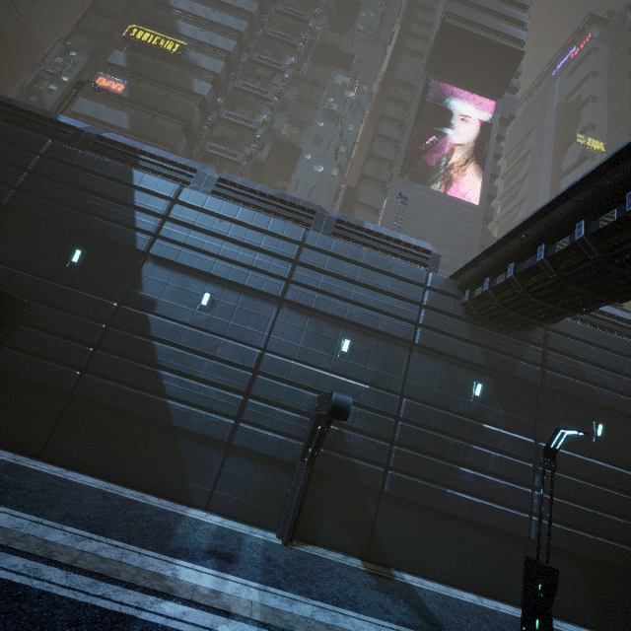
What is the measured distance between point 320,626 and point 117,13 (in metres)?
48.3

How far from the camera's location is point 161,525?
29.7 feet

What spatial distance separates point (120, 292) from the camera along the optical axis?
12812mm

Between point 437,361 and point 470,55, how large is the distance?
3719 cm

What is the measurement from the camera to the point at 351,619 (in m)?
7.42

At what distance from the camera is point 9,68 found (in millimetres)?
35219

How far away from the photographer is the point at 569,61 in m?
59.2

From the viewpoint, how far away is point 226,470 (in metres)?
11.5

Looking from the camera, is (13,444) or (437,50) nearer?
(13,444)

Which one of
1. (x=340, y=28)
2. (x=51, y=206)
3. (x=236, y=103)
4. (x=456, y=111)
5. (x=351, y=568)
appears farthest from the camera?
(x=456, y=111)

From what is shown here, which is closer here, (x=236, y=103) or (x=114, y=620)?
(x=114, y=620)

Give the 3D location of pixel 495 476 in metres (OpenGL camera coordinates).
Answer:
(7.25, -6.50, -12.72)

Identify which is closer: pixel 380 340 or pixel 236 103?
pixel 380 340

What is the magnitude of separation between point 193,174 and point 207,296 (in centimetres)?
644

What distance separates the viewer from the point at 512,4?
116 feet

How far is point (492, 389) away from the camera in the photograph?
13.7 metres

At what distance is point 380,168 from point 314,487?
105 feet

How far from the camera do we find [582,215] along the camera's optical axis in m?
8.85

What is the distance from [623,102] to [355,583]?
70.8 meters

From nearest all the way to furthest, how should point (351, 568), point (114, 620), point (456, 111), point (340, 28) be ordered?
1. point (114, 620)
2. point (351, 568)
3. point (340, 28)
4. point (456, 111)

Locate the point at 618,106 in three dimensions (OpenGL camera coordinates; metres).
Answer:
(45.82, 31.52, -47.69)

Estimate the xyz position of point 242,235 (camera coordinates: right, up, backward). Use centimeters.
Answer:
(-326, 356, -1399)

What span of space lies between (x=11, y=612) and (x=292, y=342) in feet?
31.9
